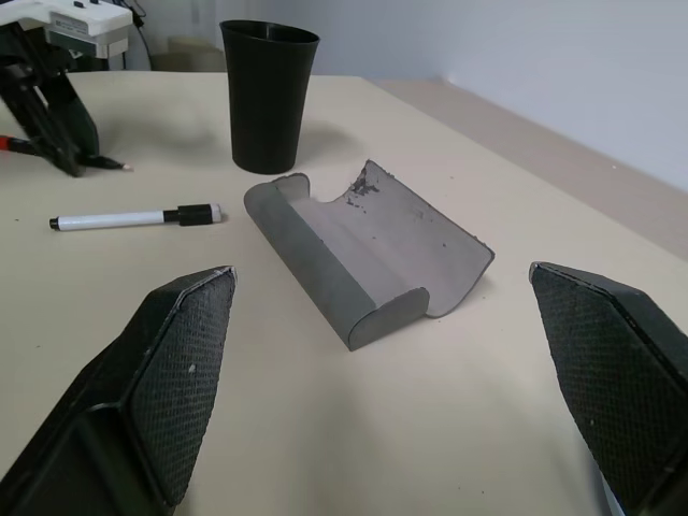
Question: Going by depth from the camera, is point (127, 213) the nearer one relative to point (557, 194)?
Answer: Yes.

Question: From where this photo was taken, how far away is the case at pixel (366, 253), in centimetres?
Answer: I'd estimate 32.0cm.

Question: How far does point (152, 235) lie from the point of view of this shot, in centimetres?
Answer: 30.3cm or so.

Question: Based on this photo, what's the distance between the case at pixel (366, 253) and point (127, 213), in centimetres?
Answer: It's about 17.5cm.

